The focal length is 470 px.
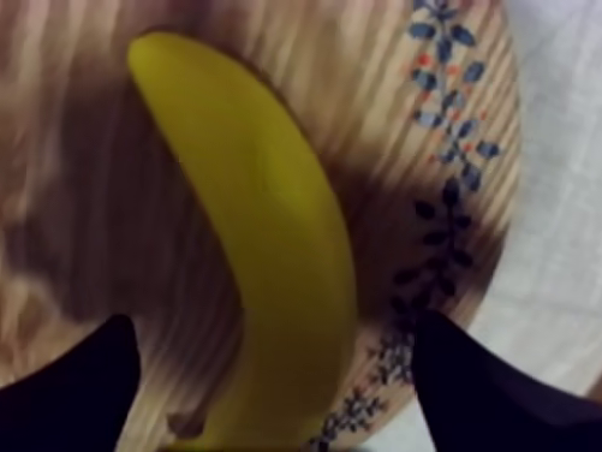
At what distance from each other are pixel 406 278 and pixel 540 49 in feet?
0.281

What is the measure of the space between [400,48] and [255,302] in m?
0.076

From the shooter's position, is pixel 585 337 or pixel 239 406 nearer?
pixel 239 406

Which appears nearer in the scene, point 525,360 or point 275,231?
point 275,231

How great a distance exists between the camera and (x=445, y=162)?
0.419 ft

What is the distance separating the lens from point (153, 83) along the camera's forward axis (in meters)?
0.100

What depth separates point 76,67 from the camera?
0.117m

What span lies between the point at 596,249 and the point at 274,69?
0.141 metres

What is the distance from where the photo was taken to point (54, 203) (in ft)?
0.437

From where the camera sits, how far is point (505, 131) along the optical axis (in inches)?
4.84

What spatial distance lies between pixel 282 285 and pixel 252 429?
5.6 centimetres

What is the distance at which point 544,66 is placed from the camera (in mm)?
129

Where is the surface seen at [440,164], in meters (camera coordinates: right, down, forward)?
(0.040, -0.018, 0.128)

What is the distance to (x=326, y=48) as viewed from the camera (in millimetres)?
117

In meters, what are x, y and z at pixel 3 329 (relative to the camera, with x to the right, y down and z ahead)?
(-0.115, 0.040, 0.151)

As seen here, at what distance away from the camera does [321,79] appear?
120mm

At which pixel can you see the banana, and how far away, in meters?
(262, 241), 0.107 meters

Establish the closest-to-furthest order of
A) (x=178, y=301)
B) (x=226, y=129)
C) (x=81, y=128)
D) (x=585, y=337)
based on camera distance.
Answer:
1. (x=226, y=129)
2. (x=81, y=128)
3. (x=178, y=301)
4. (x=585, y=337)
